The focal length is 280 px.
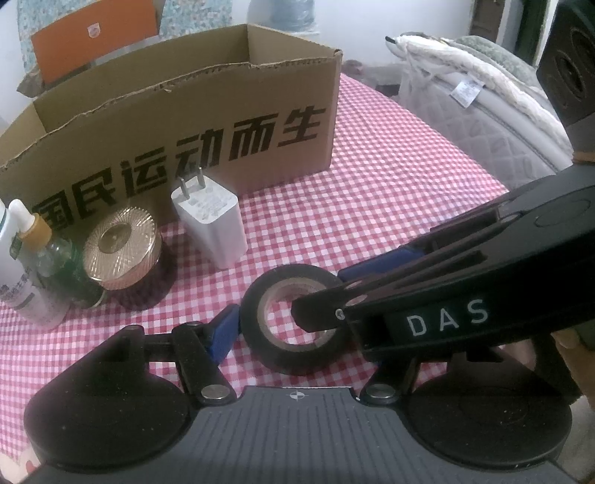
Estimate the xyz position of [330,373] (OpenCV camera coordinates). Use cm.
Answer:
(1.8, 7.0, 14.0)

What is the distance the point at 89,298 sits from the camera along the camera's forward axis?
152mm

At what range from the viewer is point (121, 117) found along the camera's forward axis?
0.125m

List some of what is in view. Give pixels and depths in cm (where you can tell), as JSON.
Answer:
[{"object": "open cardboard box", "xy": [167, 122], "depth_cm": 14.5}, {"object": "dropper bottle", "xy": [44, 252]}, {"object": "gold-lidded jar", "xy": [122, 248], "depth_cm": 13.9}, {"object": "white charger", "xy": [211, 219], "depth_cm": 14.8}, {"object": "black tape roll", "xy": [293, 321]}]

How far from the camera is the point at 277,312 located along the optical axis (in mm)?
165

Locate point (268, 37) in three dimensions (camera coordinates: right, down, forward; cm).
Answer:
(-3.0, -22.1, 23.4)

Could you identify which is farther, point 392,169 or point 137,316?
point 392,169

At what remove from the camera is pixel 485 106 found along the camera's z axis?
419 millimetres

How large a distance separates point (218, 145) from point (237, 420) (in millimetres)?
169

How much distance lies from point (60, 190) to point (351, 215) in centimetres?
21.4

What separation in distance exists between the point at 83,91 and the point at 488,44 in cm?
92.3

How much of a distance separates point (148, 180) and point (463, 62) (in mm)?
605

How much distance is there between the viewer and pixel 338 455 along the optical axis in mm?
40

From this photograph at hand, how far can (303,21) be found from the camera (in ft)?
3.835

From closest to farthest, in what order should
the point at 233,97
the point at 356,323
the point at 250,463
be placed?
the point at 250,463, the point at 356,323, the point at 233,97

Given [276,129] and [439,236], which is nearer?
[439,236]

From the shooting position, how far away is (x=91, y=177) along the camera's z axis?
0.140 m

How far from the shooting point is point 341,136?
0.935 ft
